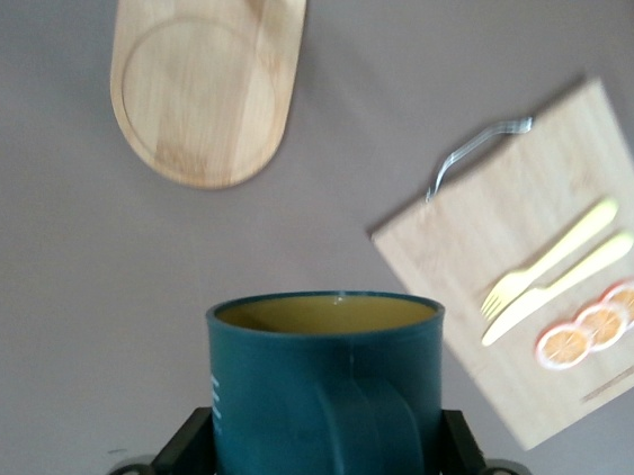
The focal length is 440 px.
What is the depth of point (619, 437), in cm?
54.7
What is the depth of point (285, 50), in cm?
34.2
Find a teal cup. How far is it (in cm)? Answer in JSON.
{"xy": [326, 376], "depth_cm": 10.6}
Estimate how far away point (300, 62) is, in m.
0.356
